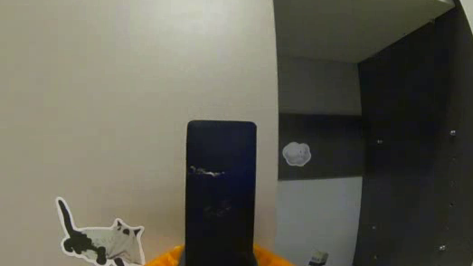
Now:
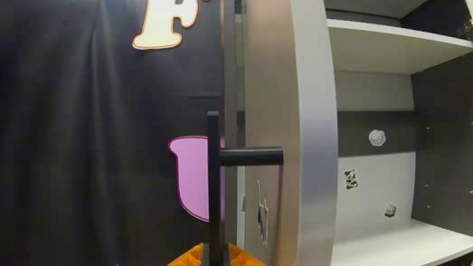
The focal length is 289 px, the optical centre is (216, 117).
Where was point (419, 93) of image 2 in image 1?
[367, 90]
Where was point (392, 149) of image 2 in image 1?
[327, 172]
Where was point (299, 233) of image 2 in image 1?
moved
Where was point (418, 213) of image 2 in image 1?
[361, 263]
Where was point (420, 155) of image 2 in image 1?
[367, 182]
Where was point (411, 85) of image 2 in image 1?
[358, 78]
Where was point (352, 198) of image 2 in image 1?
hidden
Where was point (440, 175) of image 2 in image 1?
[396, 217]
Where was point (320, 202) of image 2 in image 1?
moved
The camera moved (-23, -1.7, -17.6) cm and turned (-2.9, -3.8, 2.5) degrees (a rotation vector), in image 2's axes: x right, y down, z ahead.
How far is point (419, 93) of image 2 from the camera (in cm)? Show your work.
Match in image 1: (367, 90)
Lens distortion: too large to triangulate
Depth ~ 61.8 cm
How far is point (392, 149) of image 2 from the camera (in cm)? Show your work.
Match in image 1: (327, 172)
Lens distortion: too large to triangulate
Depth ~ 64.1 cm
